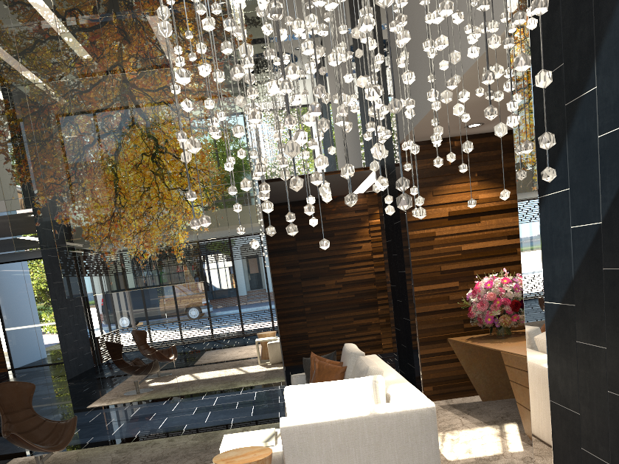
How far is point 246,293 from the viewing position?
8268mm

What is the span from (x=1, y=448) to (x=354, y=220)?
21.8 ft

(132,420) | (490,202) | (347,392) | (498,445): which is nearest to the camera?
(347,392)

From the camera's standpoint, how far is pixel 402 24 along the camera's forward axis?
1.84 metres

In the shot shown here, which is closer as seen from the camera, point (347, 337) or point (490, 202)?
point (490, 202)

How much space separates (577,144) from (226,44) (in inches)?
64.4

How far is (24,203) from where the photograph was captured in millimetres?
7300

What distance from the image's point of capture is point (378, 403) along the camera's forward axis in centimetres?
421

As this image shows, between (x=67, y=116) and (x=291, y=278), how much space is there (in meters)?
4.90

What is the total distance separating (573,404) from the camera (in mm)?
3183

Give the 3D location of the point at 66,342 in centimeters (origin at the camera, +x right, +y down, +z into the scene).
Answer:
(-312, 140, 812)

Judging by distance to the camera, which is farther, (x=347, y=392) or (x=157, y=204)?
(x=157, y=204)

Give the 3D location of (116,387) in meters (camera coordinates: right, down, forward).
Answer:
(-2.52, 1.99, 8.11)

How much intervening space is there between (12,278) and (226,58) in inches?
479

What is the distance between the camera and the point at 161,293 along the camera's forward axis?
8216 mm

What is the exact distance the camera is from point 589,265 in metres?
2.99

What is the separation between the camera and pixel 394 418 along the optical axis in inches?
157

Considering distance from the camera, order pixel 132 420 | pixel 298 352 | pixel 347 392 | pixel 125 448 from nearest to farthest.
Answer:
pixel 347 392 → pixel 125 448 → pixel 132 420 → pixel 298 352

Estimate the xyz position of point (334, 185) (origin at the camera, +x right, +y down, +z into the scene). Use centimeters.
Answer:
(37, -65, 989)

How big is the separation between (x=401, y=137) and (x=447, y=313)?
1892 millimetres

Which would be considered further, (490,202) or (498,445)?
(490,202)

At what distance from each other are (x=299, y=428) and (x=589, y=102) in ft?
7.88

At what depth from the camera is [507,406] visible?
631cm
